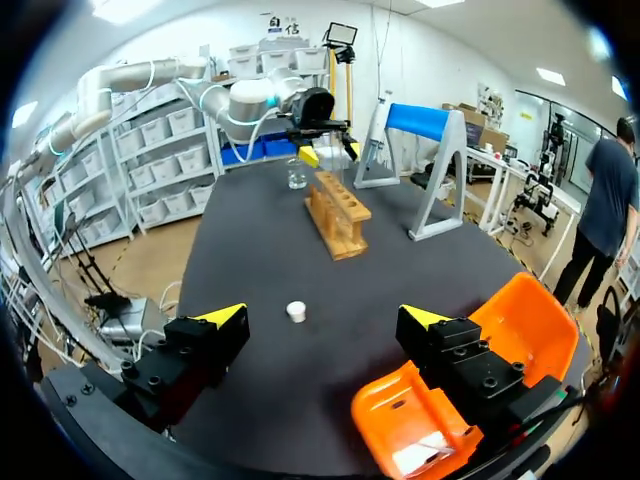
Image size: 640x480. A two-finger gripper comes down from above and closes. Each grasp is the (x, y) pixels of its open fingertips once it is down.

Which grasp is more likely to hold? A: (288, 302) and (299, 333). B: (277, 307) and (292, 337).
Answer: A

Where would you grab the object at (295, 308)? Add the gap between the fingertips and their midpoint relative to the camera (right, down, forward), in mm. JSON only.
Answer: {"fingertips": [[283, 318], [313, 312]], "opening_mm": 44, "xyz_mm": [-36, 116, 282]}

